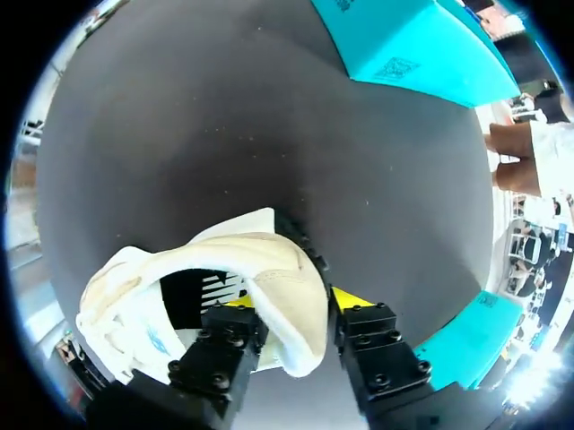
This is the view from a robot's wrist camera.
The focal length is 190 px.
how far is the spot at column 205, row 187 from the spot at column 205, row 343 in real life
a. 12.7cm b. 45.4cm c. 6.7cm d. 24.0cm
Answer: a
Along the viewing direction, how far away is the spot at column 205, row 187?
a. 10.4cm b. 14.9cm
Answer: b
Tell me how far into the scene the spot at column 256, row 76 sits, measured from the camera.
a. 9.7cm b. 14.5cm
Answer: b
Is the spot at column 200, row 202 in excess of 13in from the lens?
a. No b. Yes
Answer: a
